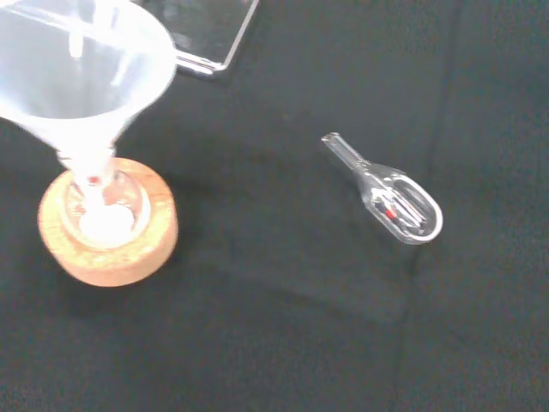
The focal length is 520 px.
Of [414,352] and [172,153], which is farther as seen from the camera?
[172,153]

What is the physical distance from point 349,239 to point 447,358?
0.097m

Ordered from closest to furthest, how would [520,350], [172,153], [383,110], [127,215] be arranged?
1. [127,215]
2. [520,350]
3. [172,153]
4. [383,110]

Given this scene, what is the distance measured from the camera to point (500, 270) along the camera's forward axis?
36.7 centimetres

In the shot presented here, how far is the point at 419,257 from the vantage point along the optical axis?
14.32 inches

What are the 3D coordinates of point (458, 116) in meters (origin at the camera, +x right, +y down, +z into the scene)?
(0.147, -0.074, 0.428)

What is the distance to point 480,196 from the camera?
39.3 cm

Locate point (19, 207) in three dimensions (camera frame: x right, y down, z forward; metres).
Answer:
(-0.169, 0.000, 0.348)

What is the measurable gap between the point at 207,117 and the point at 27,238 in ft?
0.496

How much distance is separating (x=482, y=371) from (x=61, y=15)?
1.018ft

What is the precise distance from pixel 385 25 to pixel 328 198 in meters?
0.189

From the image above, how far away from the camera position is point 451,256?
14.45 inches

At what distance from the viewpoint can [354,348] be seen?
1.080 feet

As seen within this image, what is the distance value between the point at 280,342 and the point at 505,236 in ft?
0.598

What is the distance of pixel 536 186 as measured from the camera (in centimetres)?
40.4

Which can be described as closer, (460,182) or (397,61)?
(460,182)

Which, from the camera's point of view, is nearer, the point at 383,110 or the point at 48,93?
the point at 48,93

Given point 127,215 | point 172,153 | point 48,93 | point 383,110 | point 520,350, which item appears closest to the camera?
point 48,93

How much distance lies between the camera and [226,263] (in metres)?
0.346

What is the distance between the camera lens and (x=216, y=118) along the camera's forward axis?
1.311 feet

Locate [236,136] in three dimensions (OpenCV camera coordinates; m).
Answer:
(-0.031, -0.053, 0.394)

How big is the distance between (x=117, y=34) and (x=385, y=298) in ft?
0.744

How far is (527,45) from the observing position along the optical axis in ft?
1.560
